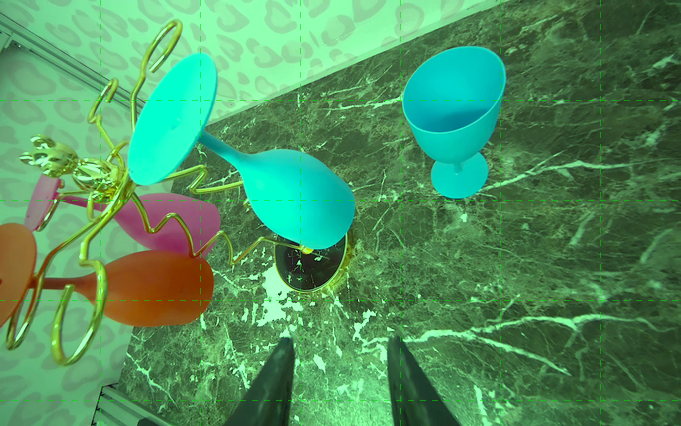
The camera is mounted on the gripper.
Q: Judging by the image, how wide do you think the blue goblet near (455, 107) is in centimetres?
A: A grasp on the blue goblet near (455, 107) requires a jaw opening of about 8.2 centimetres.
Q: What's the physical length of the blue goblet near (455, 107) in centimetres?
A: Taking its longest dimension, the blue goblet near (455, 107) measures about 17.8 centimetres.
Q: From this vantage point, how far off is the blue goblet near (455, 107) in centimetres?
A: The range from the camera to the blue goblet near (455, 107) is 27.2 centimetres.
